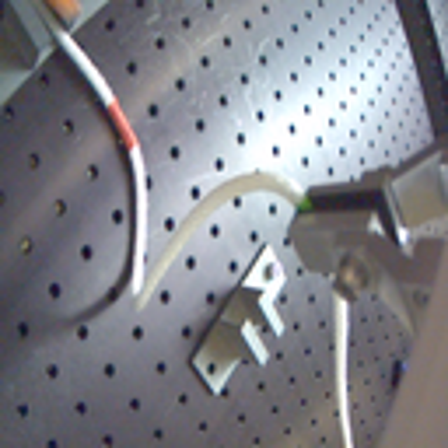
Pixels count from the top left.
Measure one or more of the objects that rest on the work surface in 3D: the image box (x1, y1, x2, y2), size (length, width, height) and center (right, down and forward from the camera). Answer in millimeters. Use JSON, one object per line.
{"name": "silver metal bracket", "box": [192, 245, 287, 396], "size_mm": [88, 33, 29], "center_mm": [20, 52, 254]}

